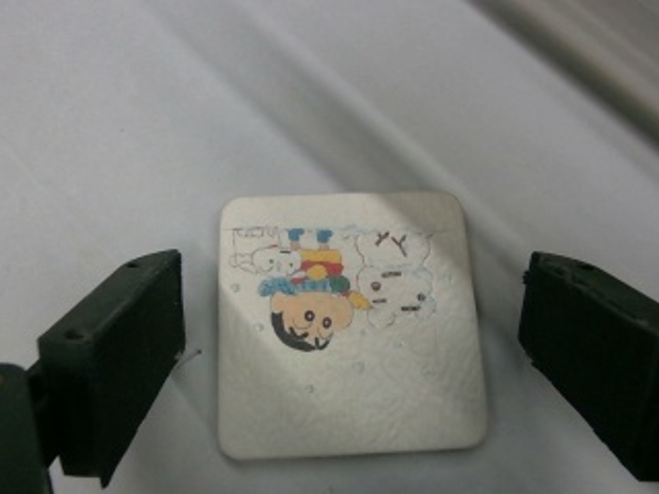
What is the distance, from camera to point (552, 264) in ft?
0.273

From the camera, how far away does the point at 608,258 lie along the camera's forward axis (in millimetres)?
115

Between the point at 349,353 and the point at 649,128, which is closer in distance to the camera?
the point at 349,353

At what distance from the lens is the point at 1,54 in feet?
0.385

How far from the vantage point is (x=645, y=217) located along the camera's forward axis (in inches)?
4.69

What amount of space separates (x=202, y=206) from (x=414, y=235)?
0.053 meters

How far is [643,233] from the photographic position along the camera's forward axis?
4.64 inches

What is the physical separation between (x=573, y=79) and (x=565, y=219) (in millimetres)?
43

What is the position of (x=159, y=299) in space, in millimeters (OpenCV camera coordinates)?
(-30, 9, 78)

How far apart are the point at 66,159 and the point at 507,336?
0.387ft

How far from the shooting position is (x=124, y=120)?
11.5 centimetres

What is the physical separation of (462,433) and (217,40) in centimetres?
11.8

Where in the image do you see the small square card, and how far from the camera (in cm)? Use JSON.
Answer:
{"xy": [351, 326], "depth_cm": 10.1}

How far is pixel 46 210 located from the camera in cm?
10.7

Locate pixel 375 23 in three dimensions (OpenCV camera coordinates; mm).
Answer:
(13, -64, 128)

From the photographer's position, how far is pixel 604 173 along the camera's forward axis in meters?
0.121

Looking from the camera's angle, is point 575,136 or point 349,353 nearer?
point 349,353
